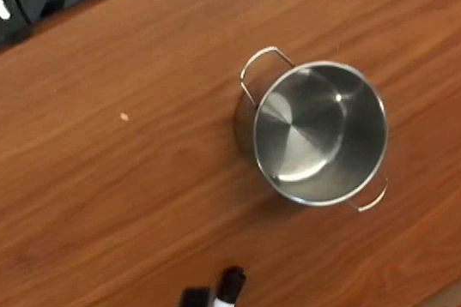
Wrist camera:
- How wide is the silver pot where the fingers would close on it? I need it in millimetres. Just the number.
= 96
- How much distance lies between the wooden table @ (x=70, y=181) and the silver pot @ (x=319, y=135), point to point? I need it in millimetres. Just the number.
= 179
